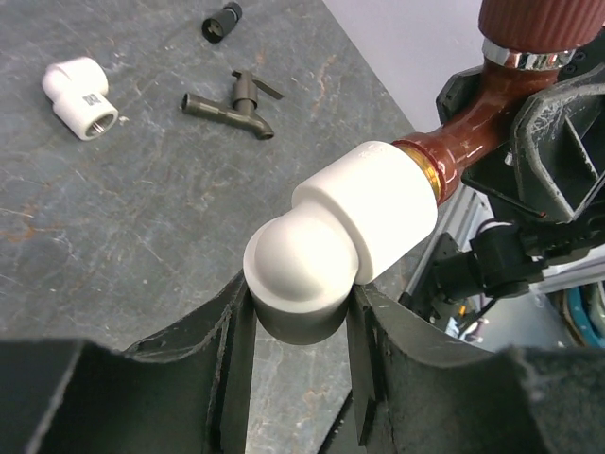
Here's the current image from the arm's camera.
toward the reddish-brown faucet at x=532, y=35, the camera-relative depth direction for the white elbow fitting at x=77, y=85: closer
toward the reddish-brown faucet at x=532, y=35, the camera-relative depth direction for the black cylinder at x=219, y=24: closer
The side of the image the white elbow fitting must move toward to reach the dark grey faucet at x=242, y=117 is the right.
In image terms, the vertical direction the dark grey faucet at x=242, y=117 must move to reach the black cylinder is up.
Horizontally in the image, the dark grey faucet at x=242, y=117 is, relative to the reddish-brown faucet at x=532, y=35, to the left.
